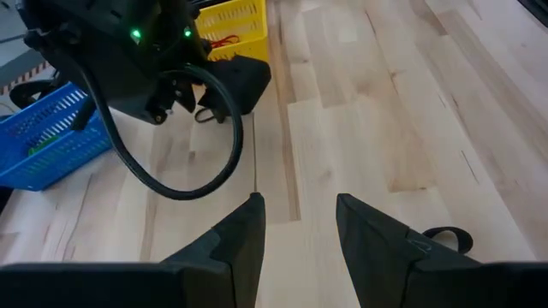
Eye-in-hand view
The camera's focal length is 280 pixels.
Input: how far away is pixel (392, 47) from the camera in this shot
(Unit: millimetres) No need to be exact. Write numbers in words.
Output: three hundred sixty-four millimetres
Input: how far away is pixel (95, 231) from the camera in this shot
(Unit: millimetres) No need to be exact. Write numbers in words.
Output: three hundred twenty millimetres
Input: how far away is pixel (390, 171) from the camera in this shot
(Unit: millimetres) No need to be exact. Write numbers in words.
Output: two hundred seventy-four millimetres
Input: how far away is pixel (291, 137) from the camera in this shot
(Unit: millimetres) No need to be exact. Write numbers in words.
Output: three hundred twenty-five millimetres
Input: how far away is pixel (319, 80) from the camera in this shot
(Unit: millimetres) No need to be exact. Write numbers in words.
Output: three hundred sixty-three millimetres
Input: how far away is pixel (255, 52) from the camera in this shot
(Unit: millimetres) No need to be exact. Write numbers in words.
Output: three hundred seventy millimetres
Input: is pixel (104, 96) further away than 100 millimetres from cam
Output: yes
